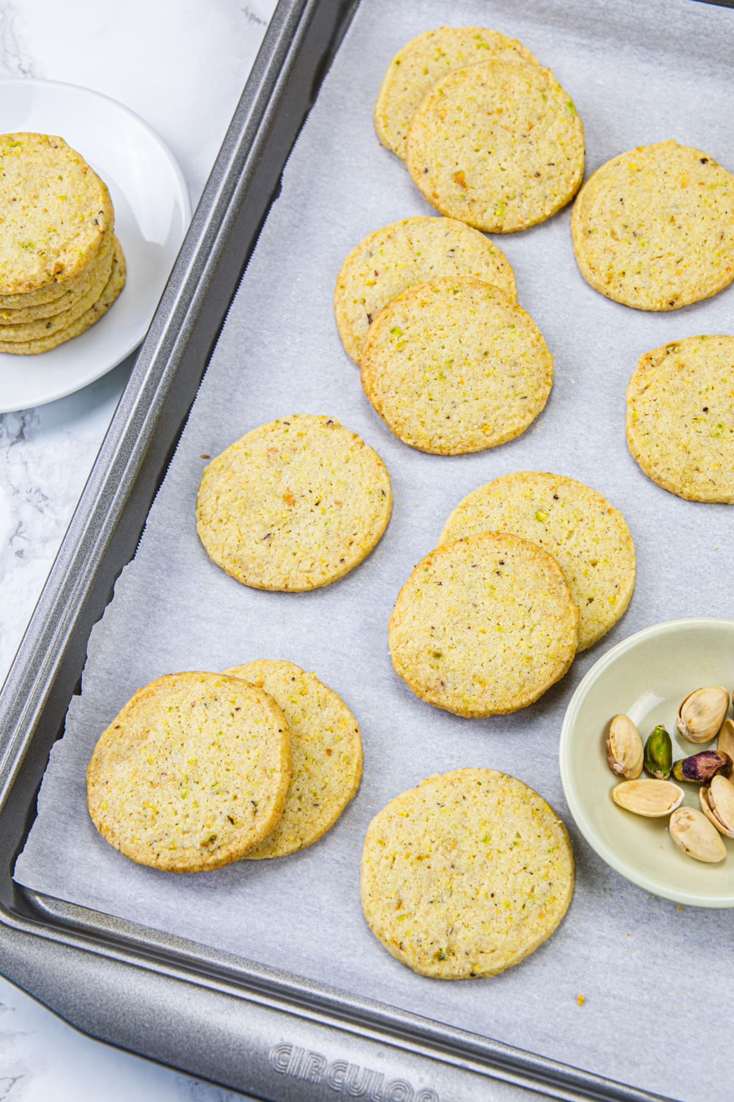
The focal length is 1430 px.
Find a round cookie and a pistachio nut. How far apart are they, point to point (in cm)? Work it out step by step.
Round cookie: pixel (465, 873), depth ≈ 40.3 cm
Pistachio nut: pixel (648, 797), depth ≈ 39.7 cm
Offset in the image plane ≈ 5.5 cm
Depth offset = 40.3 − 39.7 = 0.6 cm
Total distance = √(offset in the image plane² + depth offset²) = √(5.5² + 0.6²) = 5.5 cm
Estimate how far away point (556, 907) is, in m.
0.400
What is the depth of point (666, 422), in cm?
44.1
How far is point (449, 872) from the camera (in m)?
0.403
